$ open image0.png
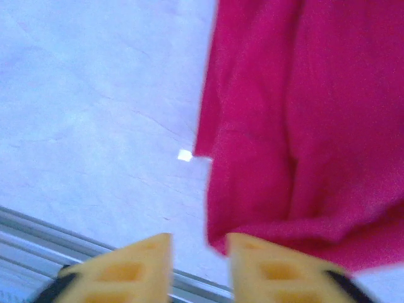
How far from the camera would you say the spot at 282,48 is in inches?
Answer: 5.4 inches.
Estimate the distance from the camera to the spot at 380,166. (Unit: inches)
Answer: 5.2 inches.
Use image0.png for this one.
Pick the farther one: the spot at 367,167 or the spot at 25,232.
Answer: The spot at 25,232.
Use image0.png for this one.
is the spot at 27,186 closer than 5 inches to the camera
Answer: No.
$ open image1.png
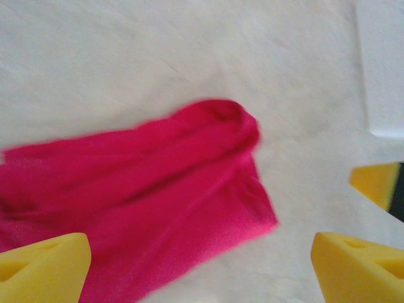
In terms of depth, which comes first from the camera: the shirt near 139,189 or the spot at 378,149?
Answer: The shirt near 139,189.
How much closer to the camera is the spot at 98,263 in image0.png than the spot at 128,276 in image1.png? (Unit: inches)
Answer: 5.5 inches.
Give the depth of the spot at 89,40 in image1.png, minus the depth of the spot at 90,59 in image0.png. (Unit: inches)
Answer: 3.3 inches.
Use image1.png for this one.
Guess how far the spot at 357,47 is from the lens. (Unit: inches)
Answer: 19.0 inches.
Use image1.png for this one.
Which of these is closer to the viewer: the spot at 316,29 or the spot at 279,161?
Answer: The spot at 279,161.
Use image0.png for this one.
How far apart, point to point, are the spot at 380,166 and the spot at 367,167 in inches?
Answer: 0.2 inches.
